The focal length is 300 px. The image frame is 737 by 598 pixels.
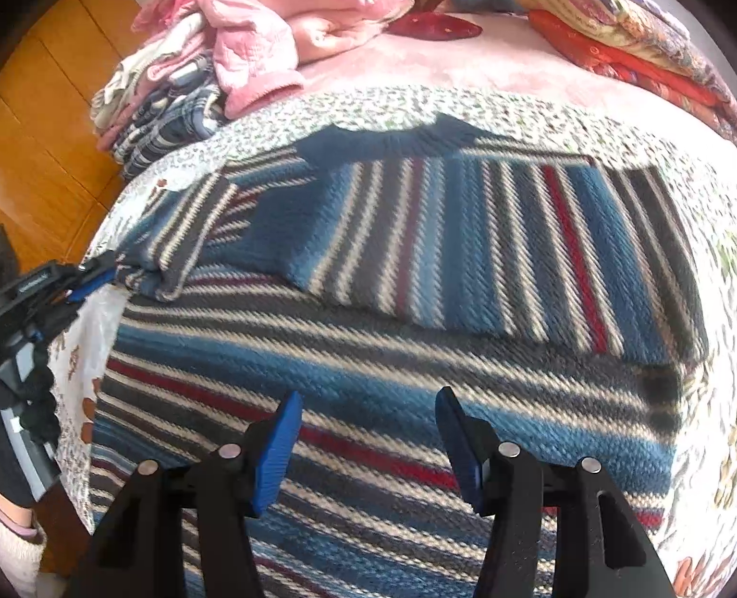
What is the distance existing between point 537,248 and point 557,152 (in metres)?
0.127

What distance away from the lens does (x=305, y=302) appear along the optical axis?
0.201m

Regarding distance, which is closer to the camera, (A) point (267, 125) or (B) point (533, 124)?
(B) point (533, 124)

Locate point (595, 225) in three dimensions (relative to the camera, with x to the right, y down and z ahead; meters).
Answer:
(0.161, -0.055, 0.159)

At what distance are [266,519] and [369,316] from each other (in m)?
0.149

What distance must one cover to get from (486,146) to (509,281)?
0.145m

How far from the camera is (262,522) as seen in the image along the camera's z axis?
5.41 inches

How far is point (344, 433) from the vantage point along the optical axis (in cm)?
15.8

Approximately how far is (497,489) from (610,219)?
20.3 cm

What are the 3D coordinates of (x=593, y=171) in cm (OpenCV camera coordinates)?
(18.7, -11.1, 17.6)

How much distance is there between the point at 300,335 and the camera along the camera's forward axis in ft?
0.627

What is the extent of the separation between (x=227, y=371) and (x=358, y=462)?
11.4 cm

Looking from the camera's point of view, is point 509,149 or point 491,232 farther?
point 509,149

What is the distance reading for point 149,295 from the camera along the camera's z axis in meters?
0.253

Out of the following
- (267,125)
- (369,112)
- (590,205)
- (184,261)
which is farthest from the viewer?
(267,125)

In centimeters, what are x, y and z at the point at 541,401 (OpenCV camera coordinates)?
(9.6, 5.5, 13.6)

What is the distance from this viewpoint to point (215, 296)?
22.8cm

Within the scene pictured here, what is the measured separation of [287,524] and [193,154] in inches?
22.38

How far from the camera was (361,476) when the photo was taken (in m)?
0.143

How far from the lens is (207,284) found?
238 millimetres

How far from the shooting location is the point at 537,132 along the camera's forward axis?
0.247 meters

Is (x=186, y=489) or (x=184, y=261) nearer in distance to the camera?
(x=186, y=489)

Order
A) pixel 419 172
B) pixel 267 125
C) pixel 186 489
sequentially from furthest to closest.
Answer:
1. pixel 267 125
2. pixel 419 172
3. pixel 186 489
